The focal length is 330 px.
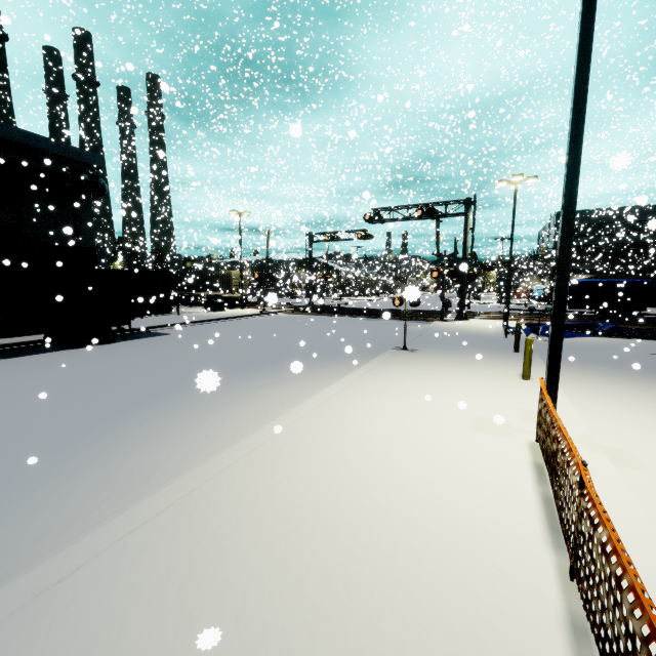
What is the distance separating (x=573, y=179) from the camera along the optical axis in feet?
16.8

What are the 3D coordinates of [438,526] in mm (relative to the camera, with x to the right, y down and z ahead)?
(1207, 2172, 3592)

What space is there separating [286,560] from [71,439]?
209 inches

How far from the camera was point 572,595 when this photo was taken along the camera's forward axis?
9.17 ft

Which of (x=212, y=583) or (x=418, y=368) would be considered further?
(x=418, y=368)

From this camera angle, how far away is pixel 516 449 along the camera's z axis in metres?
5.28

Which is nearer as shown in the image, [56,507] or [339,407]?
[56,507]

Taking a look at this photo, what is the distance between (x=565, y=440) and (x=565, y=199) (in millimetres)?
3815

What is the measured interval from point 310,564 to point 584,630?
222 centimetres

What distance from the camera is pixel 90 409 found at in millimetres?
7598

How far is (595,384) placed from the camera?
30.5 feet

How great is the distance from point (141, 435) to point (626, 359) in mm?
16314

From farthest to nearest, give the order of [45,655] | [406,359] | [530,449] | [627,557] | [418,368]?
[406,359] > [418,368] > [530,449] > [45,655] > [627,557]

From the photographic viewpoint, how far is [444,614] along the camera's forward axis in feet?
8.60

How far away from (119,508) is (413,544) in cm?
367

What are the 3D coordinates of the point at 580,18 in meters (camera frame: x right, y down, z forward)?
(3.76, -4.60, 4.89)

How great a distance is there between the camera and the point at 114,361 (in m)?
12.3

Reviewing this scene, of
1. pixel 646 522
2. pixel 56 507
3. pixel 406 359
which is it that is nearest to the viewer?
pixel 646 522

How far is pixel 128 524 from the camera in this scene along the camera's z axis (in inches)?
139

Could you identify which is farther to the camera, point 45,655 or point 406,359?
point 406,359

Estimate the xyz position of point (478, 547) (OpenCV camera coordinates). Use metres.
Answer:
(1.51, 2.21, 3.30)

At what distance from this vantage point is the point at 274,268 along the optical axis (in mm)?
71625

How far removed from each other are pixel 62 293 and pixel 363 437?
1510cm
